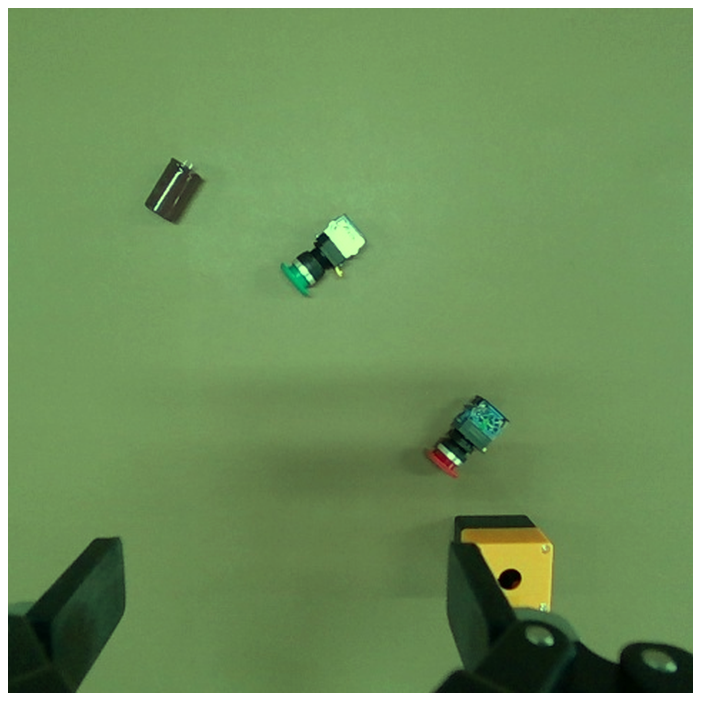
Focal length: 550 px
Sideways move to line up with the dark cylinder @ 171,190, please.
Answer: Around 12.8 centimetres left.
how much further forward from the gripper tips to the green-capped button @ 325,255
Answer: Approximately 35.9 centimetres.
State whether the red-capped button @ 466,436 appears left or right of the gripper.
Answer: Going by the photo, right.
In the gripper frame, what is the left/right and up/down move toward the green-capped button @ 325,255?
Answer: Shift 1.3 centimetres right and 10.8 centimetres up.
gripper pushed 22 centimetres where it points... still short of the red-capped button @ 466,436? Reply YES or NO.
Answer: YES
